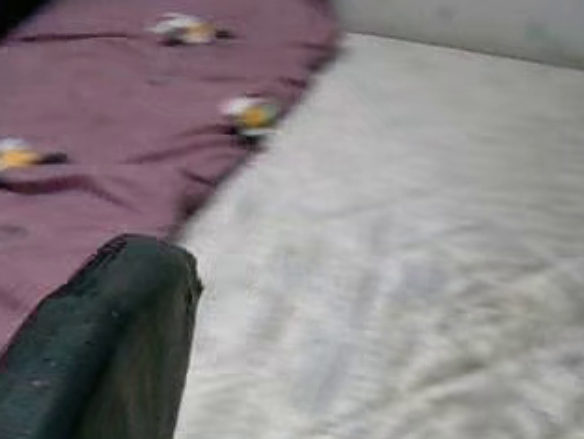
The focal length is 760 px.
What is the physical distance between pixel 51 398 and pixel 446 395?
0.612 meters

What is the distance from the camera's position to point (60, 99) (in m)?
1.054

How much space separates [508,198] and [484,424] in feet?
1.303

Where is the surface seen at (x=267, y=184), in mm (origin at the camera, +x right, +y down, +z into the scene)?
(-28, -43, 940)

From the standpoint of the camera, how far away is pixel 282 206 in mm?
899

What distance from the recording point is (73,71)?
1.129 meters

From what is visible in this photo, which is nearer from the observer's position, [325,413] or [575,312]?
[325,413]

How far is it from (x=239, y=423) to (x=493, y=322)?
0.273 metres

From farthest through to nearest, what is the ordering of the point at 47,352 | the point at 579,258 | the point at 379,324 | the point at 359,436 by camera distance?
the point at 579,258
the point at 379,324
the point at 359,436
the point at 47,352

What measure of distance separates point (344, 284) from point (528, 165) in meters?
0.404

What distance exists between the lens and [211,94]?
1062 mm

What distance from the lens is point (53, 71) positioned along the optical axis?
1.130 meters

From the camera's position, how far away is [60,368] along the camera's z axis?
0.225ft

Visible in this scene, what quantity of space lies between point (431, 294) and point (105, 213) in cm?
34.5

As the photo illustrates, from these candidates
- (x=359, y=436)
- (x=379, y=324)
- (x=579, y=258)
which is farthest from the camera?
(x=579, y=258)

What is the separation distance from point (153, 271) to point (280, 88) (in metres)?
1.071

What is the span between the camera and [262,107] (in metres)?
1.054

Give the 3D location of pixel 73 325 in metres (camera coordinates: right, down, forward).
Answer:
(-0.020, 0.010, 0.074)

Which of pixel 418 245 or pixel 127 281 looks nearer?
pixel 127 281

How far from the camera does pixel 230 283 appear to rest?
0.766 meters

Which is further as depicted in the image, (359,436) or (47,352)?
(359,436)

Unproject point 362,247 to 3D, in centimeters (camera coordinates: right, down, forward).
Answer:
(7.8, 3.1, 83.3)

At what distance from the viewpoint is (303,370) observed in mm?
662
